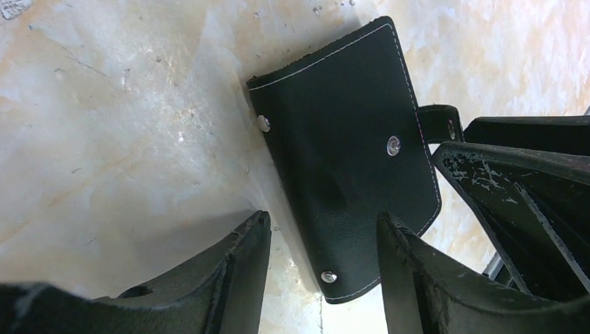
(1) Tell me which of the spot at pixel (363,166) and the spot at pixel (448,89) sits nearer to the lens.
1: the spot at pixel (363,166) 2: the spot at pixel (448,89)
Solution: 1
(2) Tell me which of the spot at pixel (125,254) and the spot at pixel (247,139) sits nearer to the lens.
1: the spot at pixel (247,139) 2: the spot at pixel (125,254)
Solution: 2
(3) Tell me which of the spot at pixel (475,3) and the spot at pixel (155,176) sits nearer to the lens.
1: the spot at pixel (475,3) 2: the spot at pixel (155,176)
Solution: 2
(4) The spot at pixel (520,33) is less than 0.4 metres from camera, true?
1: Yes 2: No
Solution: 1
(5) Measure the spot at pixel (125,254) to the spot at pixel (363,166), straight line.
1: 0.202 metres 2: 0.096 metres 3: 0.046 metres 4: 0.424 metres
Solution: 2
